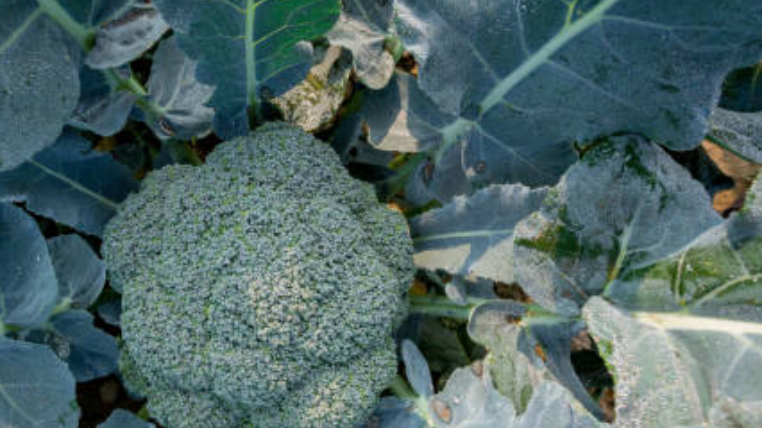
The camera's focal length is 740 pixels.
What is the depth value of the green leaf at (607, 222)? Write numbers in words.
Thirteen inches.
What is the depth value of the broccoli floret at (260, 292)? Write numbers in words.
Thirteen inches.
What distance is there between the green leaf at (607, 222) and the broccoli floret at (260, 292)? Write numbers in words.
Six inches.
